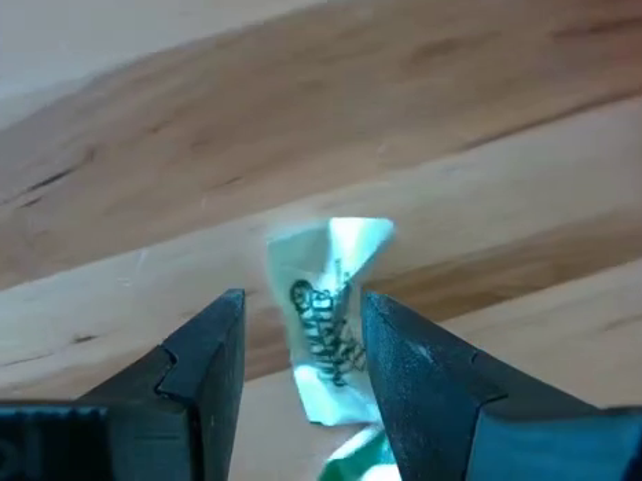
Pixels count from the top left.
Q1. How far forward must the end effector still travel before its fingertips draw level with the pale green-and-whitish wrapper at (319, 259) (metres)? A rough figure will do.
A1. 0.01

